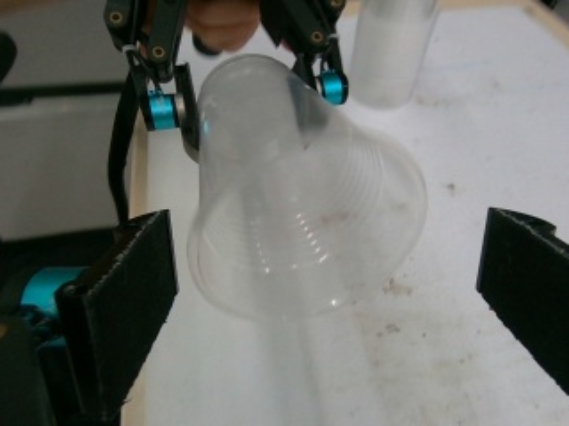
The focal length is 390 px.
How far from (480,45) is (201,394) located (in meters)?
0.495

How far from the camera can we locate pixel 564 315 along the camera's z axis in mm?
72

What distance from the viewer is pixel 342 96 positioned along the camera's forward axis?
0.185 m

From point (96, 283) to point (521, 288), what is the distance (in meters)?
0.086

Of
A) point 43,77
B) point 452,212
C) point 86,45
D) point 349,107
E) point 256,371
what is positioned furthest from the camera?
point 86,45

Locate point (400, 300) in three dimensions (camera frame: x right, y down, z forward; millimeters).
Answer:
(82, 62, 271)

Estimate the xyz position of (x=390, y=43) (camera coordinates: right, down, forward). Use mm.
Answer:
(93, -150, 339)

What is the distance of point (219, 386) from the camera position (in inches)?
9.32

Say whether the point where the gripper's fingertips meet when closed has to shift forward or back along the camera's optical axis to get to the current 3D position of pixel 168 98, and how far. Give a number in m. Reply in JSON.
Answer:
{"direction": "forward", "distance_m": 0.054}

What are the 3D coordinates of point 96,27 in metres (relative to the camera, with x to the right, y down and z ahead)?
(-0.848, -0.841, 1.737)

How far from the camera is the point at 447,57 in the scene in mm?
457

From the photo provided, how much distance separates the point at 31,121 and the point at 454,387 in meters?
1.513

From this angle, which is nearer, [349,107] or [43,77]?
[349,107]

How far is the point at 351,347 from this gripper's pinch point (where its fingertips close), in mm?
165

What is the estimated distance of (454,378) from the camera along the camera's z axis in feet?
0.788

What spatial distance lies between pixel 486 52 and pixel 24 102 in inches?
59.71

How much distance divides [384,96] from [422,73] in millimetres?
88

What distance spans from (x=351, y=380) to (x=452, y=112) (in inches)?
11.47

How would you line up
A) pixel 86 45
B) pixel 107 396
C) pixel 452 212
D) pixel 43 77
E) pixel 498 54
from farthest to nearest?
1. pixel 86 45
2. pixel 43 77
3. pixel 498 54
4. pixel 452 212
5. pixel 107 396

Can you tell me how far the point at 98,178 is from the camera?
1.165 meters

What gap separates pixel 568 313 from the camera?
7.1 centimetres

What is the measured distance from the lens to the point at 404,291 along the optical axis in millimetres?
276

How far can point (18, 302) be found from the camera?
0.069 meters

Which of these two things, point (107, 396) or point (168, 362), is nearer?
point (107, 396)

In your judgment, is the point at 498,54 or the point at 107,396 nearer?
the point at 107,396

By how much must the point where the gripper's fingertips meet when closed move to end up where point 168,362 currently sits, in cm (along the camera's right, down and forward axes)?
(-8.3, 8.9, 13.3)

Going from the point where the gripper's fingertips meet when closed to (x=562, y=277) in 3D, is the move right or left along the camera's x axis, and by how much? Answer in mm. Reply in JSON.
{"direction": "right", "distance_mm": 43}
